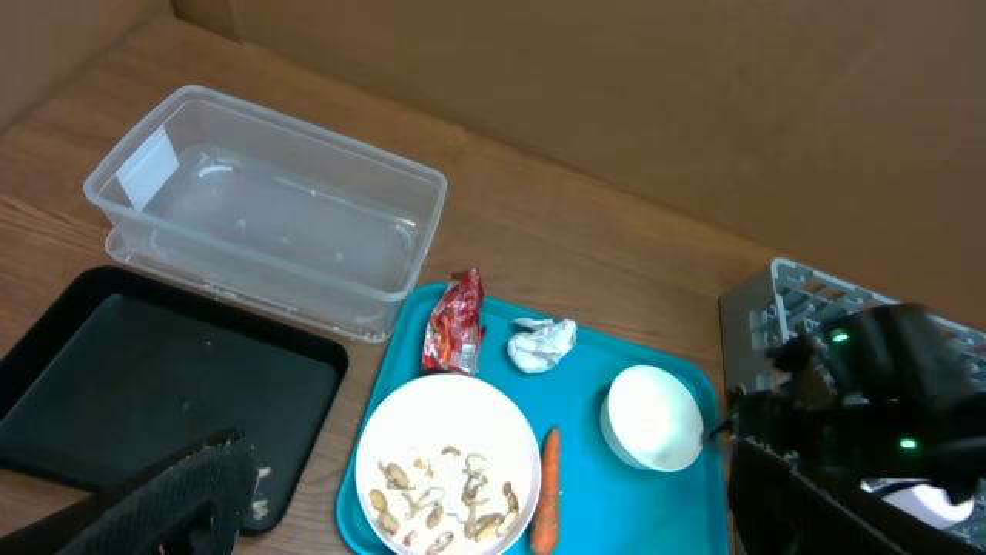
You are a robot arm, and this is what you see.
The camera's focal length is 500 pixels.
The side of the image the small orange carrot must move toward to reach the black shallow rectangular tray at <145, 367> is the left.
For the black shallow rectangular tray at <145, 367> versus the small orange carrot in the camera frame, the vertical direction is up.
If the small white cup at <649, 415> were picked up and set down at the larger round white plate at <447, 409>, it would have traveled across the image to the left.
Since the red wrapper won't move, the black shallow rectangular tray at <145, 367> must go to the right in the image to meet it.
The way the red wrapper must go, vertically in the frame, to land at the small orange carrot is down.
In this shot, the vertical image direction of the small orange carrot with respect to the larger round white plate at <447, 409> is down.
